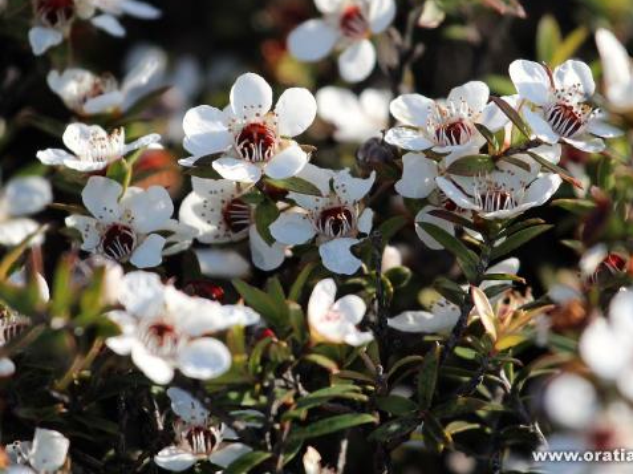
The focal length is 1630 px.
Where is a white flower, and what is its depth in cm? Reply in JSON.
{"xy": [173, 329], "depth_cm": 18.0}
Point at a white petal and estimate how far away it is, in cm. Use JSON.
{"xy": [205, 359], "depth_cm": 17.7}
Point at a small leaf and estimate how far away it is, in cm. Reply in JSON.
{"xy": [427, 377], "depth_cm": 19.3}
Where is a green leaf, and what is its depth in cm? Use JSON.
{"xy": [332, 425], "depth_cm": 18.6}
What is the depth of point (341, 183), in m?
0.203
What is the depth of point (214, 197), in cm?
21.2
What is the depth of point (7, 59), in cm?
25.0
